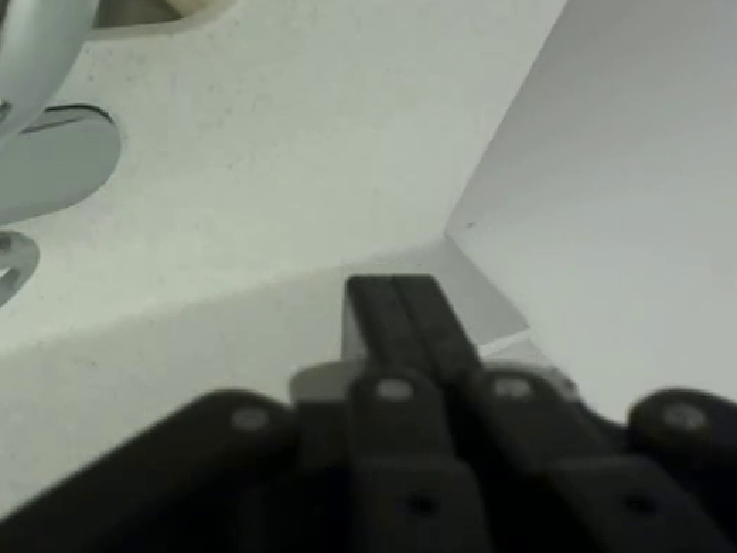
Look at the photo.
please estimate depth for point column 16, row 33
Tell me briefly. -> The z-distance from the camera to point column 16, row 33 is 251 mm.
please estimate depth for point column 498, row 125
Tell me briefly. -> The z-distance from the camera to point column 498, row 125 is 702 mm.
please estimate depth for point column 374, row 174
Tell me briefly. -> The z-distance from the camera to point column 374, row 174 is 653 mm.
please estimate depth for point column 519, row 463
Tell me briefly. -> The z-distance from the camera to point column 519, row 463 is 118 mm.
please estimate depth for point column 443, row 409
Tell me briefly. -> The z-distance from the camera to point column 443, row 409 is 128 mm.
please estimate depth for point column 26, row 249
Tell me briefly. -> The z-distance from the camera to point column 26, row 249 is 300 mm.
